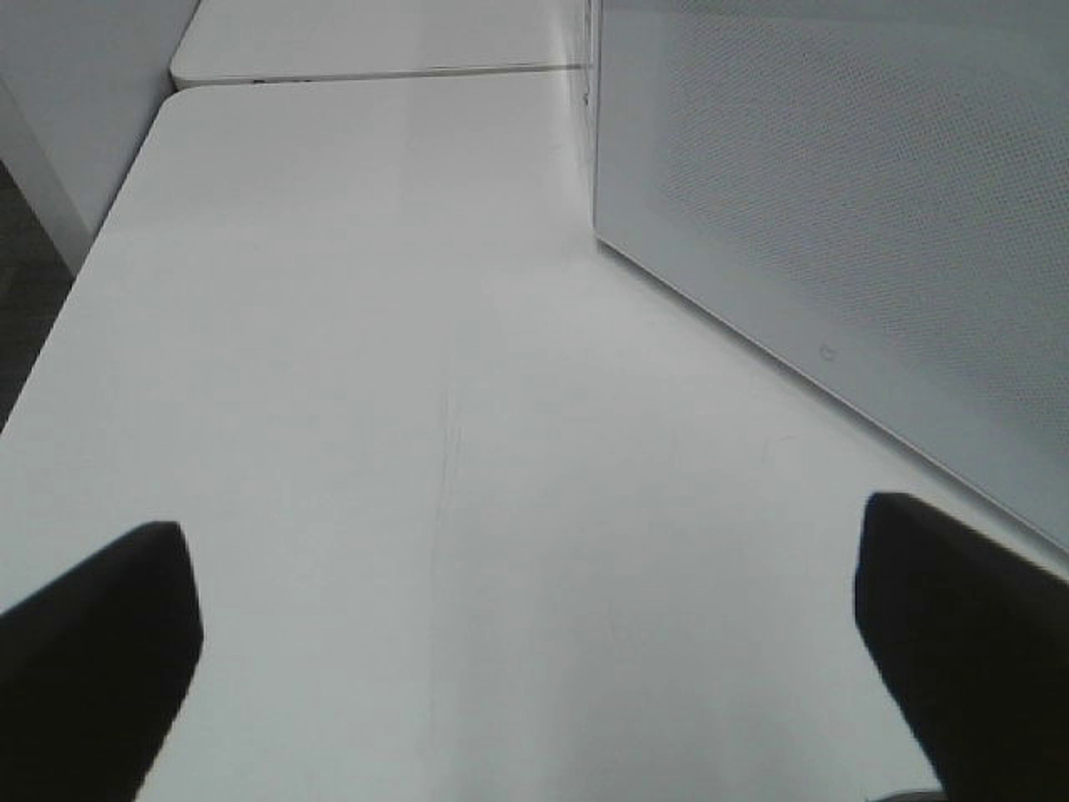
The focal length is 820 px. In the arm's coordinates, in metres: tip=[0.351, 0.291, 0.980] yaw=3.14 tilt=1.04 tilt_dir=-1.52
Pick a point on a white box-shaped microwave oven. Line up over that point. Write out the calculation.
White box-shaped microwave oven: pixel (841, 171)
Spot straight below the gripper: below the picture
Offset right in the picture ≈ 0.133 m
Offset up in the picture ≈ 0.251 m
Picture right, in the arm's axes = (cos(yaw), sin(yaw)) = (cos(3.14), sin(3.14)) = (-1.000, 0.002)
Picture up, in the arm's axes = (-sin(yaw), cos(yaw)) = (-0.002, -1.000)
Move = offset right × picture right + offset up × picture up = 0.133 × (-1.000, 0.002) + 0.251 × (-0.002, -1.000) = (-0.134, -0.251) m
Target = tip + move = (0.351, 0.291) + (-0.134, -0.251) = (0.217, 0.040) m
Distance to move = √((-0.134)² + (-0.251)²) = 0.285 m
Lined up to begin with (within 0.02 m)? 0.285 ≥ 0.02, so no
